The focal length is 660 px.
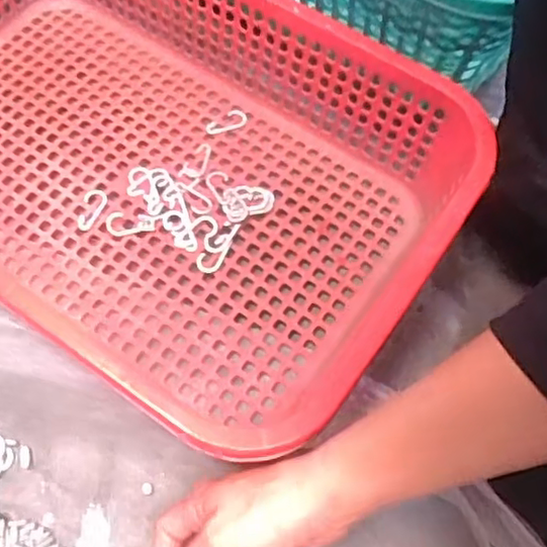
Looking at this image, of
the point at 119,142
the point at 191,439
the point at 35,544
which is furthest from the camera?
the point at 119,142

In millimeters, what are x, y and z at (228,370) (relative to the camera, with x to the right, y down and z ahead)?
(-33, 70, 470)

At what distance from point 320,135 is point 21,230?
256 mm

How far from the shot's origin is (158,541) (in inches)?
14.80

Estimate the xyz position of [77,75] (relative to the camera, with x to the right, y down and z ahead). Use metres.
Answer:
(-0.174, -0.175, 0.575)

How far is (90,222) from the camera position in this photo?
50.9 centimetres

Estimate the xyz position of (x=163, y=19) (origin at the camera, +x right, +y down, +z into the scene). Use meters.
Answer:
(-0.096, -0.220, 0.570)

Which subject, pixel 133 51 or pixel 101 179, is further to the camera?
pixel 133 51

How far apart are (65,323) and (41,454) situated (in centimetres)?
9.4

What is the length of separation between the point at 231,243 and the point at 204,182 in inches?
2.36

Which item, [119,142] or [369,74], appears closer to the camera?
[369,74]

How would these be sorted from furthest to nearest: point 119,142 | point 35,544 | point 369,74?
1. point 119,142
2. point 369,74
3. point 35,544

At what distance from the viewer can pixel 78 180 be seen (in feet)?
1.730

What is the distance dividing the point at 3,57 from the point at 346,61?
310 millimetres

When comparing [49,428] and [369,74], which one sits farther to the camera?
[369,74]

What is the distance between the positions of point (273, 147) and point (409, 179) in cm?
11.5

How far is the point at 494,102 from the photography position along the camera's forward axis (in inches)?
23.69

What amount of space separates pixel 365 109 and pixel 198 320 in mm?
206

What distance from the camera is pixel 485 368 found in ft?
1.006

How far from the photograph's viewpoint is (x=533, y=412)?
0.298 m

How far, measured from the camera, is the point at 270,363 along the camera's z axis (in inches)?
18.77

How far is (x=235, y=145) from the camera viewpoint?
1.816 feet

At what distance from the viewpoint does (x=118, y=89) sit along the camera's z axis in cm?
57.2
